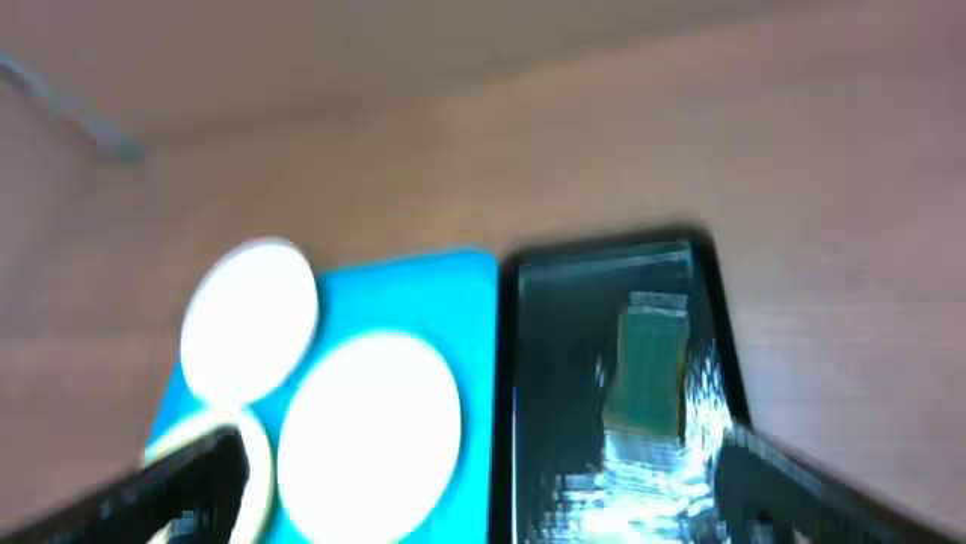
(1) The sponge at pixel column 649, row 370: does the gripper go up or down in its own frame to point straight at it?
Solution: Go down.
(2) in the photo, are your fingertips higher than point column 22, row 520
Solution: Yes.
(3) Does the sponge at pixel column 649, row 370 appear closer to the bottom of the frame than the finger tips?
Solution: No.
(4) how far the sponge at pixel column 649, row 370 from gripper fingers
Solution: It measures 31.3 centimeters.
